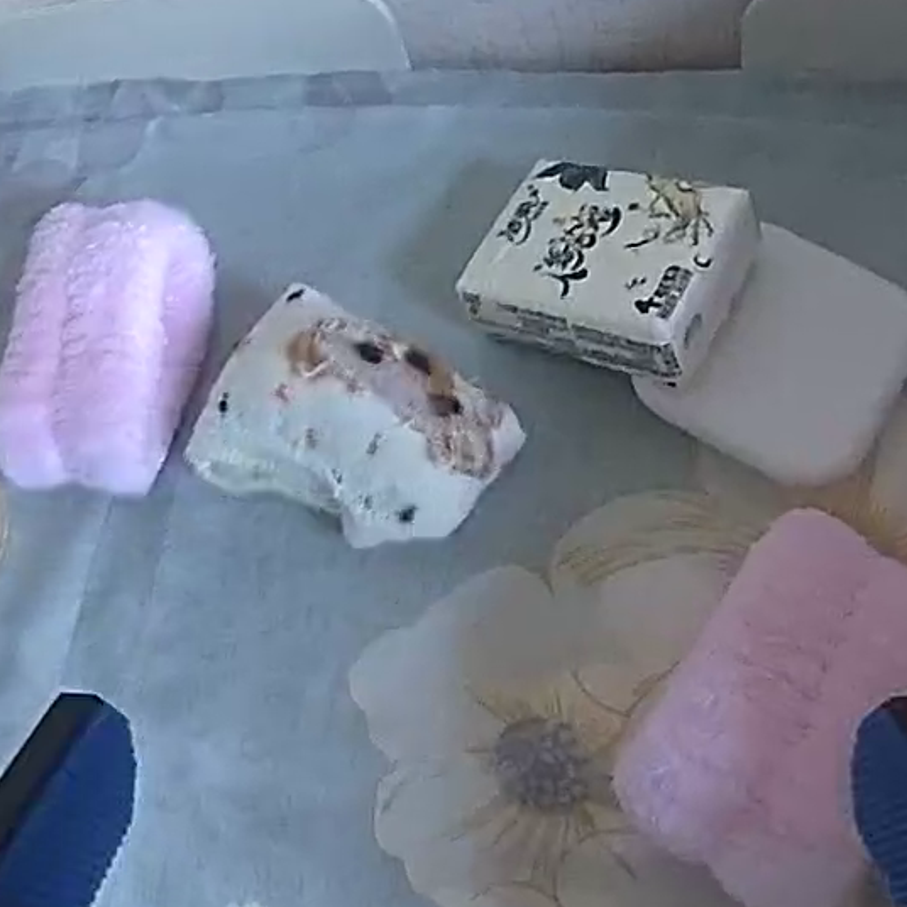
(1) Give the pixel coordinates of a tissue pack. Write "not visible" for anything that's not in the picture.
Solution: [608, 269]
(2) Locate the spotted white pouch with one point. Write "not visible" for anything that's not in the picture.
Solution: [364, 417]
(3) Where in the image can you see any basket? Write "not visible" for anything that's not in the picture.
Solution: not visible
